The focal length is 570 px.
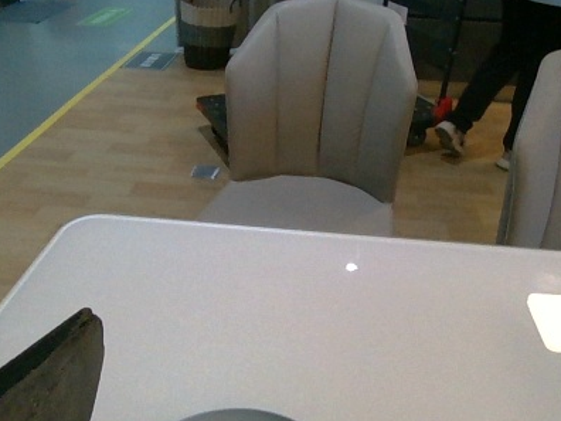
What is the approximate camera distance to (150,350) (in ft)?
1.931

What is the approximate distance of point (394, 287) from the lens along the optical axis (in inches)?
27.24

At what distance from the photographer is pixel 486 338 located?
616 mm

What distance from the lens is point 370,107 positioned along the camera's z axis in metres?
1.258

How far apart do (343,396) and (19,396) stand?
1.633 feet

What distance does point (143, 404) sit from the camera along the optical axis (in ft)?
1.722

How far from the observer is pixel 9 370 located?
0.080 m

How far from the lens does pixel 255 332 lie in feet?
2.027

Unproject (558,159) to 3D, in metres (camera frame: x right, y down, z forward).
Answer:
(0.552, -0.101, 1.115)

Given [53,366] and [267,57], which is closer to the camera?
[53,366]

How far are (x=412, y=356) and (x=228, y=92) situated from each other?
31.91 inches

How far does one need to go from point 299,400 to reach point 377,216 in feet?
2.712

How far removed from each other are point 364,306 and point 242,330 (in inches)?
5.74

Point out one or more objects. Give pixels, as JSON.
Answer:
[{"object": "woven basket", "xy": [206, 26]}]

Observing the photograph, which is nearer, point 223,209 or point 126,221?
point 126,221

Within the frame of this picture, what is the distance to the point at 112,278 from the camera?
69.7cm

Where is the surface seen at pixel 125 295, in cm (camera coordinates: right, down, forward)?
(-18.4, 10.1, 67.0)

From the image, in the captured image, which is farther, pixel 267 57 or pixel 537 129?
pixel 267 57
